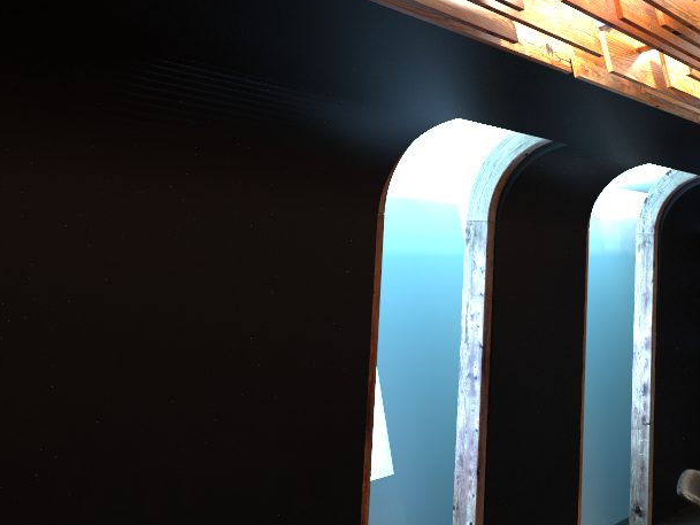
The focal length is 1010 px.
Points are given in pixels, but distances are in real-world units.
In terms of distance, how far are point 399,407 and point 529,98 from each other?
10.4 feet

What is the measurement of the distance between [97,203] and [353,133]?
1.57m

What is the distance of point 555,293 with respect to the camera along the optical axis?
311 inches

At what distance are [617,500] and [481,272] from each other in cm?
451

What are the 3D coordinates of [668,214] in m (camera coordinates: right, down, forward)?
(3.10, -0.47, 9.75)

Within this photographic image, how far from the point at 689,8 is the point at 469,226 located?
10.3 feet

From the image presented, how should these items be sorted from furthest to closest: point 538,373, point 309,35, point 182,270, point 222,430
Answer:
point 538,373, point 222,430, point 182,270, point 309,35

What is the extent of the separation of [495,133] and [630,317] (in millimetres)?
4328

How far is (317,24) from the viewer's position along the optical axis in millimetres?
3832

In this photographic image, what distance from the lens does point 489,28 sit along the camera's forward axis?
12.5 ft

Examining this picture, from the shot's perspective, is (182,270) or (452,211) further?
(452,211)

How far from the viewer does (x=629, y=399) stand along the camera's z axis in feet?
37.1

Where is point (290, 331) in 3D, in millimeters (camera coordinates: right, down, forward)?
(-307, 348, 5351)

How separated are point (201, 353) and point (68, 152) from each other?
1225mm

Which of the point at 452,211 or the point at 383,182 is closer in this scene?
the point at 383,182

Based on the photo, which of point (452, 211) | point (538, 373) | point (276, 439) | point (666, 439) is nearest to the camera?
point (276, 439)

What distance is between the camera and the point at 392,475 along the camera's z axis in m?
7.57

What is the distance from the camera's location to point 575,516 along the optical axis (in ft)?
27.5

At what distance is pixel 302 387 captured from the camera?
5.47m

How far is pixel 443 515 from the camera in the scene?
314 inches

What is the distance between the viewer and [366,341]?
5.90 m

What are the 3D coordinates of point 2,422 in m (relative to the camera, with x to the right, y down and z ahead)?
(-1.32, 0.59, 4.02)

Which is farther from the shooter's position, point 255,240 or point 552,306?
point 552,306
